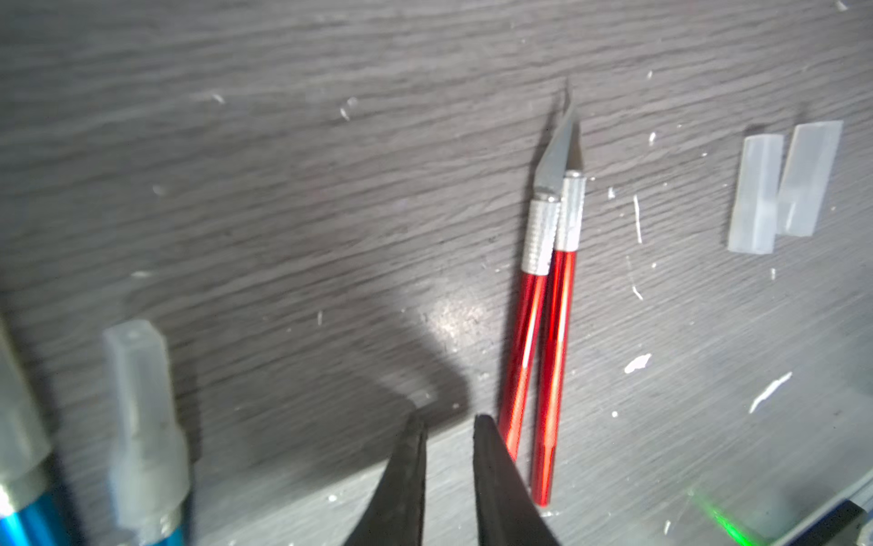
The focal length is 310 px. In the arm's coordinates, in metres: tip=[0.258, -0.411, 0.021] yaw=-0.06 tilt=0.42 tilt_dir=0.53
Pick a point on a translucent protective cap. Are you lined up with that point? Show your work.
Translucent protective cap: pixel (150, 480)
Spot straight below the gripper: (439, 427)
Offset right in the image ~ -0.068 m
Offset up in the image ~ 0.015 m (measured parallel to the ground, though from here the point appears below the landing spot)
Image right, in the arm's axes = (cos(yaw), sin(yaw)) = (cos(-0.06), sin(-0.06)) = (0.998, -0.060)
Image up, in the arm's axes = (-sin(yaw), cos(yaw)) = (0.060, 0.998)
Move = offset right * image right + offset up * image up = -0.068 * (0.998, -0.060) + 0.015 * (0.060, 0.998) = (-0.067, 0.019) m
New position = tip + move = (0.258, -0.411) + (-0.067, 0.019) = (0.191, -0.392) m
Distance to move = sqrt((-0.067)**2 + 0.019**2) = 0.070 m
Lined up (within 0.02 m)? 0.070 >= 0.02, so no
